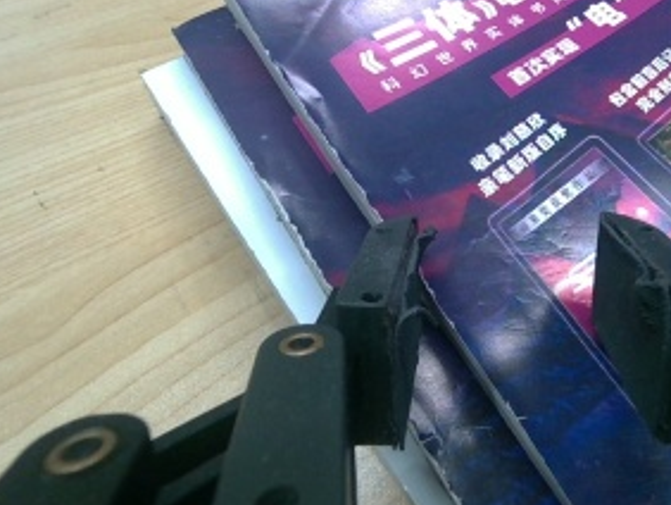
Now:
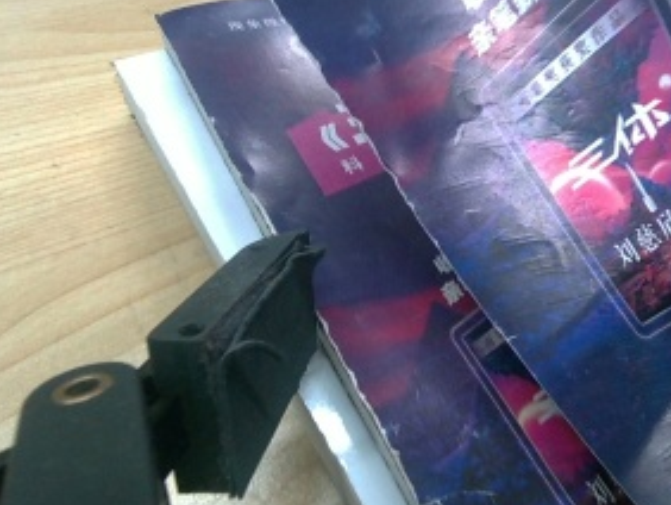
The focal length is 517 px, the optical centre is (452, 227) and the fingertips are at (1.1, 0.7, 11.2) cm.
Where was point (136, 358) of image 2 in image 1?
[195, 331]
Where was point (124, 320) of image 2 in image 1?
[170, 298]
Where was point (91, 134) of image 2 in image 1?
[129, 137]
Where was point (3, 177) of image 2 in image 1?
[60, 183]
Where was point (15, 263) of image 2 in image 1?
[76, 256]
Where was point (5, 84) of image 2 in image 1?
[54, 101]
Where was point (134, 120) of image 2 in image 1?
[163, 121]
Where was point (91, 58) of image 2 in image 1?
[123, 68]
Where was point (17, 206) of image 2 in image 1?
[72, 207]
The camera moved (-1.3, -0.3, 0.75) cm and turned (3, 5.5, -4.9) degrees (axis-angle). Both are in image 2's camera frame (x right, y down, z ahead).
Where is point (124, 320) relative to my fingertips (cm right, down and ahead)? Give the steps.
Same point in image 1: (170, 298)
Lens distortion: small
With the camera's turn undone = (170, 298) rotated by (-3, -5.5, 4.9) degrees = (93, 303)
Shift in x = 93 − 124 = -31 px
Pixels from centre = 93 − 452 = -359 px
Depth = (focal length × move right − pixels from centre × move ahead) / shift = (517 × (-1.3) − (-359) × 0.75) / (-31) = (-672.1 − (-269.25)) / (-31) = -402.85 / (-31) = 13.0 cm
Right of the camera = (x − centre x) × depth / focal length = (124 − 452) × 13.0 / 517 = -8.2 cm
Down from the camera = (y − centre y) × depth / focal length = (320 − 227) × 13.0 / 517 = 2.3 cm
From the fingertips = (right, down, depth) − fingertips = (-8.2, 2.3, 13.0) − (1.1, 0.7, 11.2) = (-9.3, 1.6, 1.8) cm
Between the fingers? no
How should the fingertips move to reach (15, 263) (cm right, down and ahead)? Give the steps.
Same point in image 1: (76, 256)
Lens distortion: small
With the camera's turn undone = (76, 256) rotated by (-3, -5.5, 4.9) degrees = (-9, 249)
Shift in x = -9 − 15 = -24 px
Pixels from centre = -9 − 452 = -461 px
Depth = (focal length × move right − pixels from centre × move ahead) / shift = (517 × (-1.3) − (-461) × 0.75) / (-24) = (-672.1 − (-345.75)) / (-24) = -326.35 / (-24) = 13.6 cm
Right of the camera = (x − centre x) × depth / focal length = (15 − 452) × 13.6 / 517 = -11.5 cm
Down from the camera = (y − centre y) × depth / focal length = (263 − 227) × 13.6 / 517 = 0.9 cm
From the fingertips = (right, down, depth) − fingertips = (-11.5, 0.9, 13.6) − (1.1, 0.7, 11.2) = (-12.6, 0.2, 2.4) cm
Between the fingers? no
